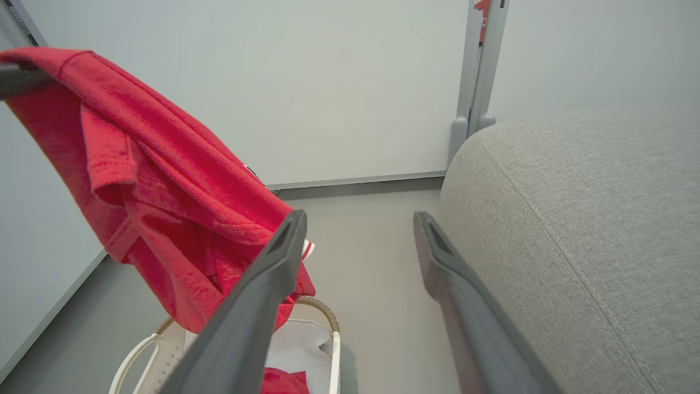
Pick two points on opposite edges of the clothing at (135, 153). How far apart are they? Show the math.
Real size ≈ 9.2 cm
Endpoints: (81, 210), (179, 108)
Size in the image = √((179 − 81)² + (210 − 108)²) = 141 px
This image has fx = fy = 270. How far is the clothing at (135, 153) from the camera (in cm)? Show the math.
Distance from the camera = focal length × real size ÷ size in the image = 270 × 9.2 ÷ 141 = 17.6 cm
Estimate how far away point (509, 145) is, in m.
0.358
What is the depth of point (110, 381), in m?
0.500
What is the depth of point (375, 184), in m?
0.877
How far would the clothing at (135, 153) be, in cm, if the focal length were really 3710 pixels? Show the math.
Distance from the camera = focal length × real size ÷ size in the image = 3710 × 9.2 ÷ 141 = 242.1 cm
